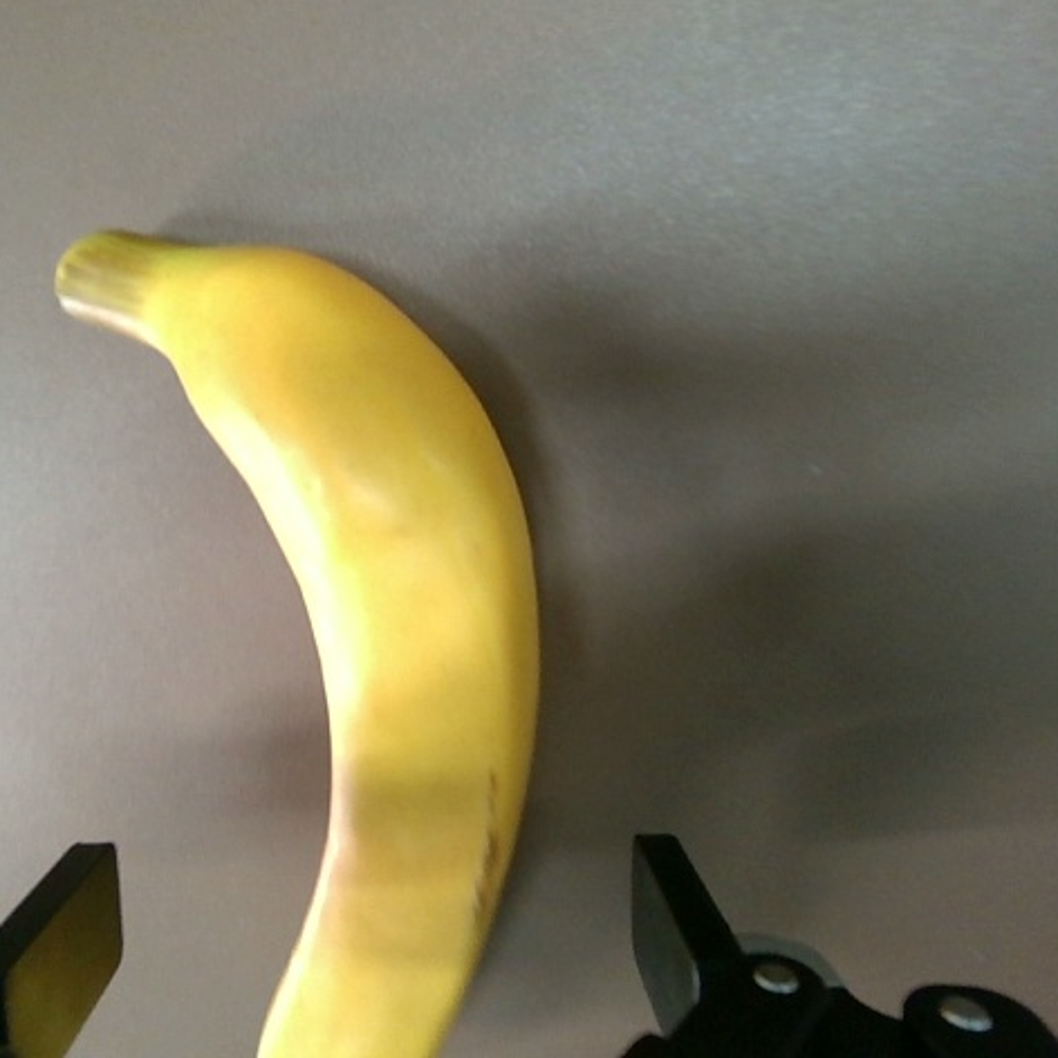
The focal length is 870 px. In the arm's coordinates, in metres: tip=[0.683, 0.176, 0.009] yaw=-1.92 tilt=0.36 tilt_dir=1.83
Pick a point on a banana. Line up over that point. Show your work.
Banana: pixel (366, 451)
Going straight down, the gripper lands at: (380, 858)
Gap right in the image ≈ 0.003 m
Gap up in the image ≈ 0.080 m
Image right, in the arm's axes = (cos(yaw), sin(yaw)) = (cos(-1.92), sin(-1.92)) = (-0.342, -0.940)
Image up, in the arm's axes = (-sin(yaw), cos(yaw)) = (0.940, -0.342)
Move = gap right * image right + gap up * image up = 0.003 * (-0.342, -0.940) + 0.080 * (0.940, -0.342) = (0.074, -0.030) m
Goal = tip + move = (0.683, 0.176) + (0.074, -0.030) = (0.757, 0.146) m
Distance to move = sqrt(0.074^2 + (-0.030)^2) = 0.080 m
Lined up before the move (within 0.02 m)? 0.080 >= 0.02, so no
